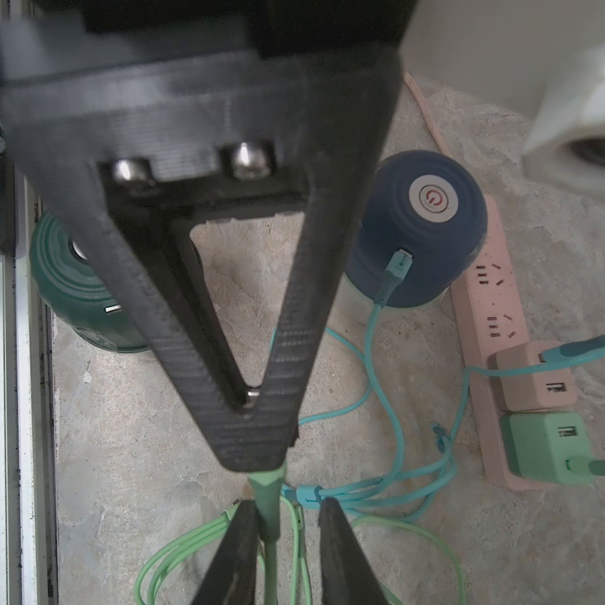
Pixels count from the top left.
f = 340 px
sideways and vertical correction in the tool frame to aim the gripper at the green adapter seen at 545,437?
In the gripper's own frame, pointing the fingers straight at the green adapter seen at 545,437 calls for a shift of 16.4 cm right and 7.1 cm down.
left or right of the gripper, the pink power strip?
Horizontally, the pink power strip is offset from the gripper to the right.
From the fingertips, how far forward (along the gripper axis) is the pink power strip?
Along where the gripper points, the separation between its tips and the pink power strip is 18.8 cm.
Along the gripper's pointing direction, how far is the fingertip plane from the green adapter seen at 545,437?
Counting only the direction the gripper points, the green adapter seen at 545,437 is ahead of the jaw tips by 10.1 cm.
